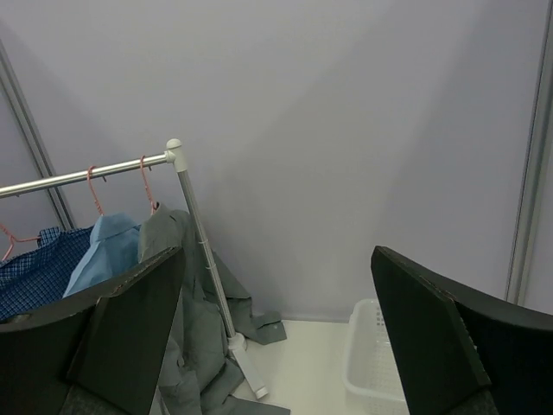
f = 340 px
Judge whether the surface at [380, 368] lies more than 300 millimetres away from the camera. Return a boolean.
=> true
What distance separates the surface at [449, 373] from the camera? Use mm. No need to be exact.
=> 84 millimetres
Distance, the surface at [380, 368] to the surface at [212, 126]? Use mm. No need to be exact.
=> 665 millimetres
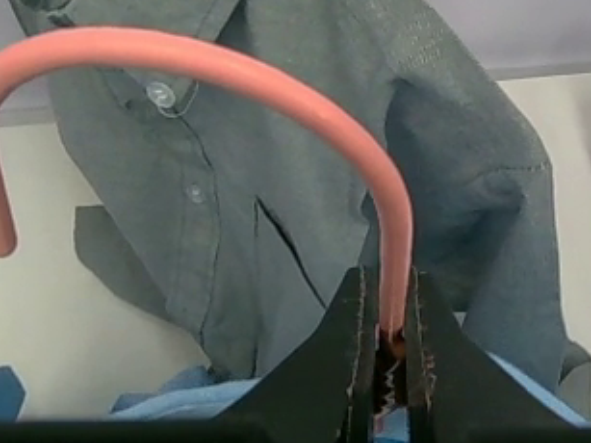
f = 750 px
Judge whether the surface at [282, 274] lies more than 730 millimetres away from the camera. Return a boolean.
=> false
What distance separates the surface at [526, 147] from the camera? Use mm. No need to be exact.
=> 235 millimetres
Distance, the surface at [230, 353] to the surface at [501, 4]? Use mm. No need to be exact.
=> 413 millimetres
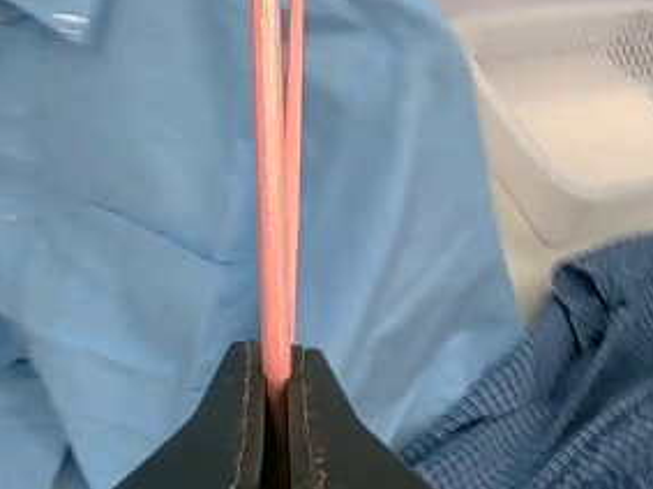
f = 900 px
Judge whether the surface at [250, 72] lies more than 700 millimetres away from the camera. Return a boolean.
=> false
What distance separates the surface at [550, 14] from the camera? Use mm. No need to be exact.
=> 926 millimetres
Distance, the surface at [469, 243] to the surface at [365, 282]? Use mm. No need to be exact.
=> 80 millimetres
